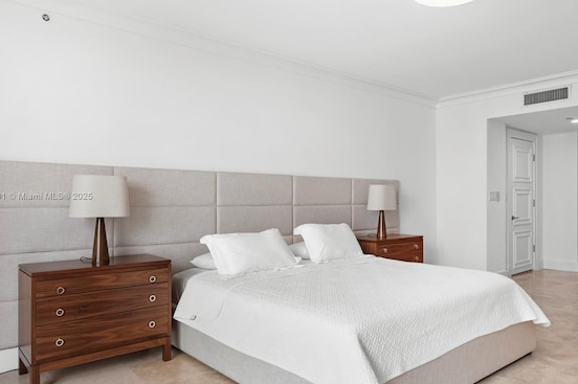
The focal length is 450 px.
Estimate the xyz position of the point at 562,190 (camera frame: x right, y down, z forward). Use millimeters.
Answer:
(4243, -16, 6902)

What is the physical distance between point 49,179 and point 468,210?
193 inches

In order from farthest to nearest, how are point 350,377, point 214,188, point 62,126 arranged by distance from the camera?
point 214,188 → point 62,126 → point 350,377

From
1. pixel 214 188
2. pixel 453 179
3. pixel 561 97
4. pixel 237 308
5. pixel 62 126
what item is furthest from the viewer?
pixel 453 179

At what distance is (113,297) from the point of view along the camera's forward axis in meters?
2.80

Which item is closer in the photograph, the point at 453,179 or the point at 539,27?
the point at 539,27

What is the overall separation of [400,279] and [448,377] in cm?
69

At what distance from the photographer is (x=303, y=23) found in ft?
11.6

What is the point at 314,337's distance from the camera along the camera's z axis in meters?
2.05

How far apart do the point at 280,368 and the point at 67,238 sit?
1790mm

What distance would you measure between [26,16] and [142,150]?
115 centimetres

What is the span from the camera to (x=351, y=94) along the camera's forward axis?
16.7ft

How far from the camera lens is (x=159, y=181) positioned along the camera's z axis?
137 inches

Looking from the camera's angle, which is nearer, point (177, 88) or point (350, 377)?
point (350, 377)

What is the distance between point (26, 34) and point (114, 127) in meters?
0.80

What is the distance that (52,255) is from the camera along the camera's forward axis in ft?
9.92

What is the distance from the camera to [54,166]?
3.04 metres

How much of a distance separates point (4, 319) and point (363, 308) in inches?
90.1

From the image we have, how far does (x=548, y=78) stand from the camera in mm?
5041

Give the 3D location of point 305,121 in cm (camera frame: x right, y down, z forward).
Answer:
(17, -72, 462)

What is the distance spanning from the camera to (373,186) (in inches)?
191

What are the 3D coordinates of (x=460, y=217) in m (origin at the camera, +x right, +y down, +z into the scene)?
(2.30, 0.34, 5.98)

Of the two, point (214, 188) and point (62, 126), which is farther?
point (214, 188)
